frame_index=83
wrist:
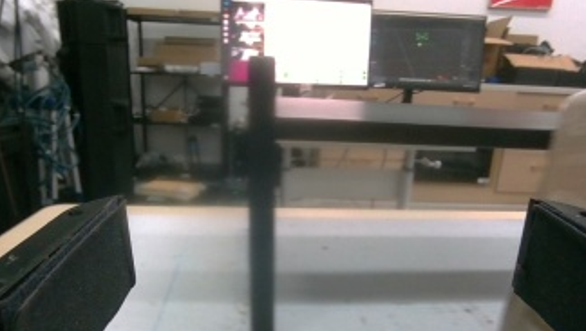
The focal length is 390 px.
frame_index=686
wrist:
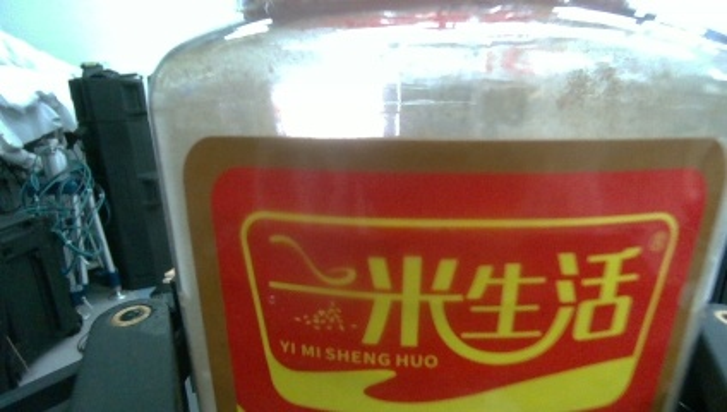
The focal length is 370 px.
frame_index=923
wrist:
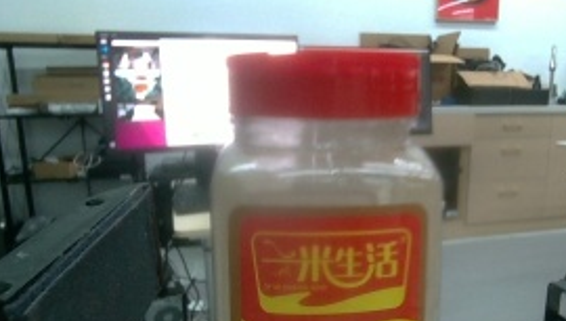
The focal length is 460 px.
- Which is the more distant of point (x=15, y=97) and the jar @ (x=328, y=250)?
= point (x=15, y=97)
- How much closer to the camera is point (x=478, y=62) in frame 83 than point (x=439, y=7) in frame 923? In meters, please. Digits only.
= 1.31
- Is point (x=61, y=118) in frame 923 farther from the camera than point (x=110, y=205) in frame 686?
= Yes
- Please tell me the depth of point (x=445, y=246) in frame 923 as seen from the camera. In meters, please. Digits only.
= 2.74
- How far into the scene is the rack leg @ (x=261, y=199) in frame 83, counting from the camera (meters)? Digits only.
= 0.23
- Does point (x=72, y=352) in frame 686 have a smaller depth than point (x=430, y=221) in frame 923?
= No
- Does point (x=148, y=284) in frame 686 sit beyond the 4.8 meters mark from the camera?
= No
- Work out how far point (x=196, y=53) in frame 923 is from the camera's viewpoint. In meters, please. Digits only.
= 1.43
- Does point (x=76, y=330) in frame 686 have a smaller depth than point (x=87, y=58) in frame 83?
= Yes
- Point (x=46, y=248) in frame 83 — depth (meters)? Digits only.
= 0.06
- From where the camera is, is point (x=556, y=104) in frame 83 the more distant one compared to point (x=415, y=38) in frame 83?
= Yes
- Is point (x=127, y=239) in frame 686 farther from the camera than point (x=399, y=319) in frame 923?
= Yes
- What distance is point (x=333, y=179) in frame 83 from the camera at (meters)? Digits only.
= 1.68
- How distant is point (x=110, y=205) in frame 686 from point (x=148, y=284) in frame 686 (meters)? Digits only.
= 0.50
